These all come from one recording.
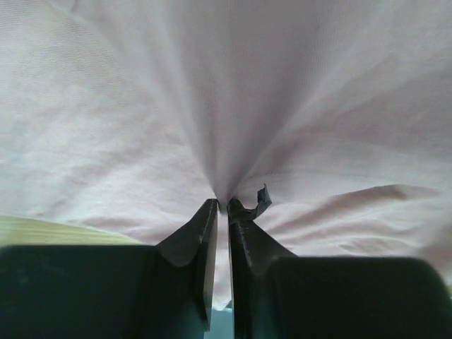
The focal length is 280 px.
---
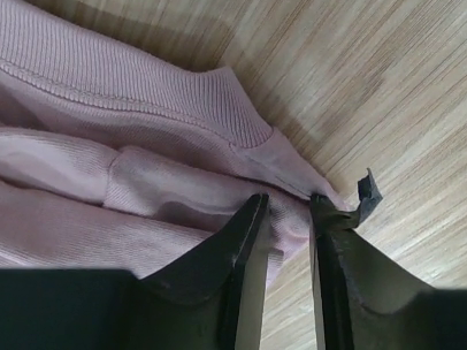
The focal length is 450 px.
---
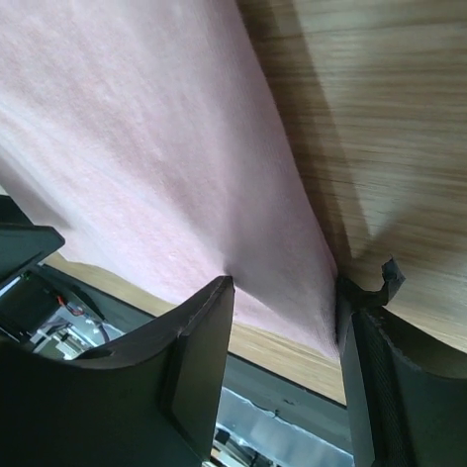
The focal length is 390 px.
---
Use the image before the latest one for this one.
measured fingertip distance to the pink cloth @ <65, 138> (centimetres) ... 7
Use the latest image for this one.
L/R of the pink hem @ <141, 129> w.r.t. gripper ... left
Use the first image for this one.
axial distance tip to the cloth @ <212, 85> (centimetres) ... 4
